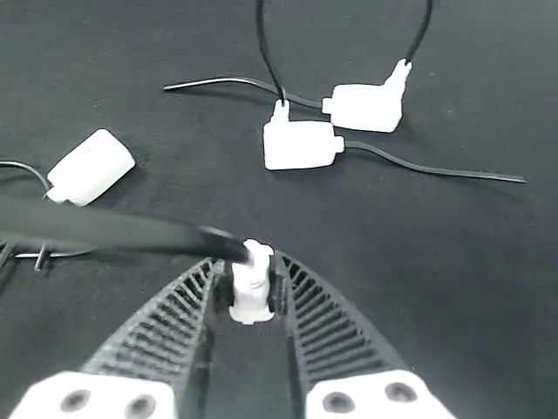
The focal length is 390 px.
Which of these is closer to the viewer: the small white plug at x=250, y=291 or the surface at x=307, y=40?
small white plug at x=250, y=291
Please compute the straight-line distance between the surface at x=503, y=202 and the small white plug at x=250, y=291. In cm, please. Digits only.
22.2
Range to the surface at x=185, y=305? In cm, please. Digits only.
10.1
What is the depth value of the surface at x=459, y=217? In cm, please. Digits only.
26.6
